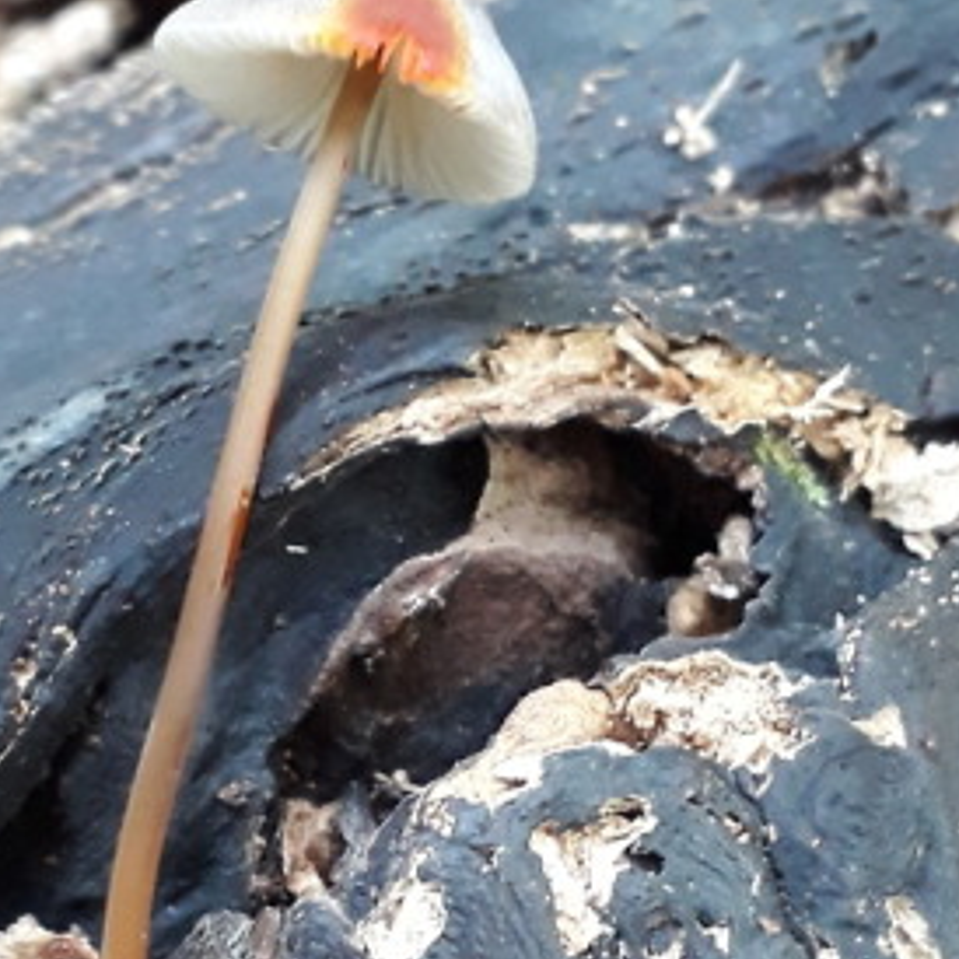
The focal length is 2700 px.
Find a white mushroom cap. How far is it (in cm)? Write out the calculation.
Location: (348, 26)
Edges: (187, 5), (530, 124)
Span in the image = √((530 - 187)² + (124 - 5)²) = 363 px
Actual span ≈ 1.4 cm
Distance from the camera = focal length · actual span / span in the image = 2700 · 1.4 / 363 = 10.4 cm
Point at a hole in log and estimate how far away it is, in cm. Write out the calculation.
Location: (516, 603)
Edges: (278, 768), (715, 470)
Span in the image = √((715 - 278)² + (768 - 470)²) = 529 px
Actual span ≈ 2.2 cm
Distance from the camera = focal length · actual span / span in the image = 2700 · 2.2 / 529 = 11.2 cm
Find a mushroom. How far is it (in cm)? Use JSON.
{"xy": [432, 138], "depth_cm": 11.5}
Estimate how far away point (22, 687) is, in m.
0.11
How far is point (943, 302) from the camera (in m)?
0.12
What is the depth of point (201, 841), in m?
0.11
